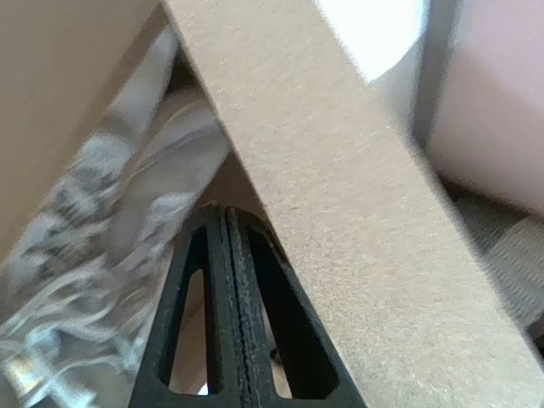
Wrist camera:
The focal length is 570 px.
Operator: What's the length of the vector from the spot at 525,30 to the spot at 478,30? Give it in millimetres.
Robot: around 54 millimetres
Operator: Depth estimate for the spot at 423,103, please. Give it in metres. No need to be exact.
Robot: around 0.93 metres
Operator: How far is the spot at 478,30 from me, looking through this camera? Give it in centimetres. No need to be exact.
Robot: around 75 centimetres
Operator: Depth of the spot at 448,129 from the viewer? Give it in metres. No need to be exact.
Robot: around 0.97 metres
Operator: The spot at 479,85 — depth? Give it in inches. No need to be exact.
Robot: around 33 inches
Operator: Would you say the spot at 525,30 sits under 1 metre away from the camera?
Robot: yes
